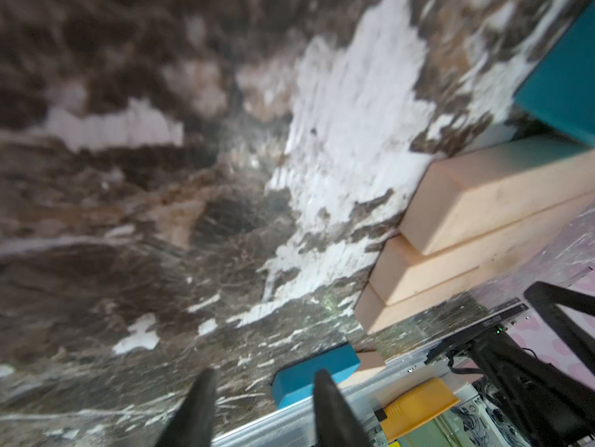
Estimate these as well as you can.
What about the flat-lying tan rectangle at pixel (x=479, y=190), within 40 millimeters of the jaw tips? Answer yes or no.
No
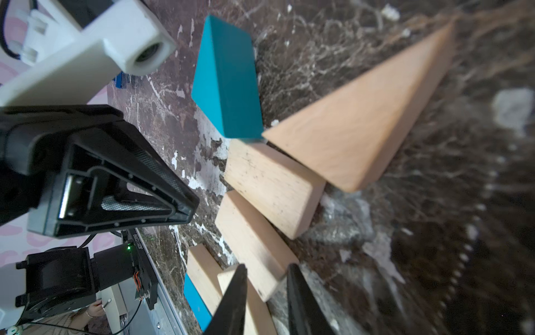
What about the tan triangle at pixel (x=344, y=135), within 100 millimeters of the jaw tips? Answer yes or no.
Yes
